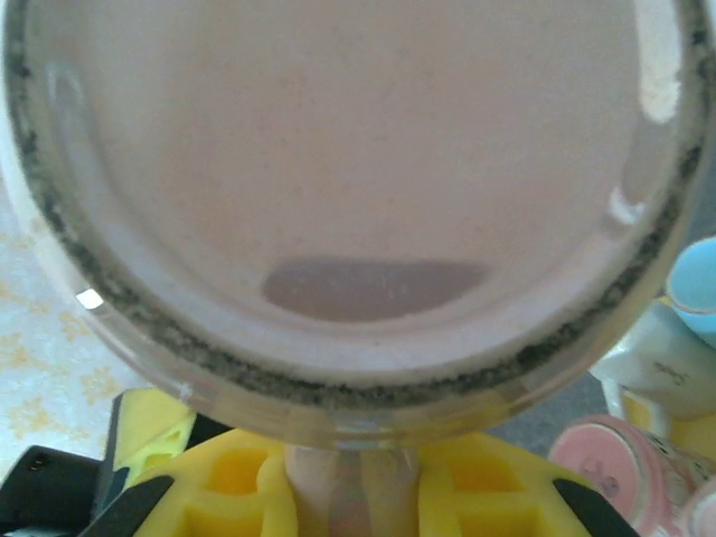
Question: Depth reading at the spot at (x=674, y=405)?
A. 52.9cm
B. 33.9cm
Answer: B. 33.9cm

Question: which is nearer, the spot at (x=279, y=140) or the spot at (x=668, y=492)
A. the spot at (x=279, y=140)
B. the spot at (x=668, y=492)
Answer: A. the spot at (x=279, y=140)

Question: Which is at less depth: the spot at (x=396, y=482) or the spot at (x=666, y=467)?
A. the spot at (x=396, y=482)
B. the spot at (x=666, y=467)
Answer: A. the spot at (x=396, y=482)

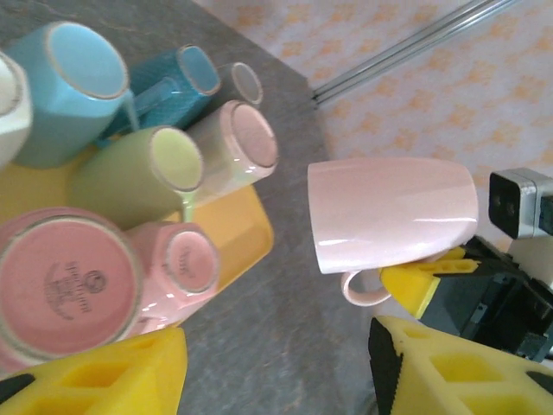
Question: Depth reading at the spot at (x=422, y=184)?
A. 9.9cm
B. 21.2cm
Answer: B. 21.2cm

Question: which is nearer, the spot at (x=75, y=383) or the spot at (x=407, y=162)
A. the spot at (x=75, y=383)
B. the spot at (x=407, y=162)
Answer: A. the spot at (x=75, y=383)

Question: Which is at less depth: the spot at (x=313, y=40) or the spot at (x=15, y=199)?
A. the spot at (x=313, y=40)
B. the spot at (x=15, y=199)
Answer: B. the spot at (x=15, y=199)

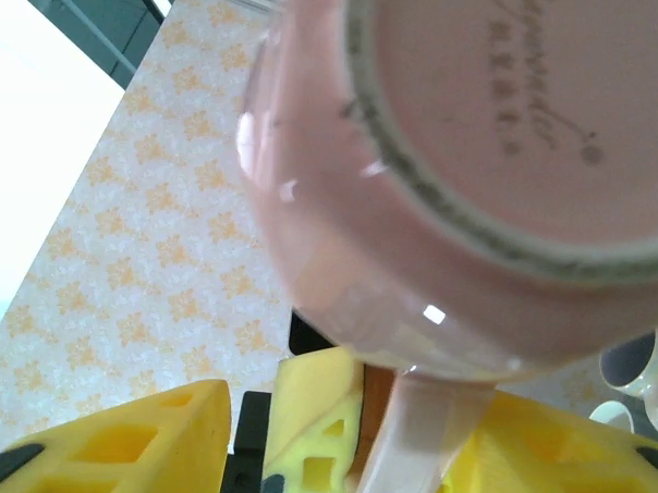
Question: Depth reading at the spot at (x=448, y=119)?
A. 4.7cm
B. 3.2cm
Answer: A. 4.7cm

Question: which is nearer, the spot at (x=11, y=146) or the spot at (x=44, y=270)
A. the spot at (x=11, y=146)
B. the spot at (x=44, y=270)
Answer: B. the spot at (x=44, y=270)

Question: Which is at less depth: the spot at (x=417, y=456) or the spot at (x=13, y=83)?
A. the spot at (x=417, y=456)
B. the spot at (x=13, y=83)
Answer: A. the spot at (x=417, y=456)

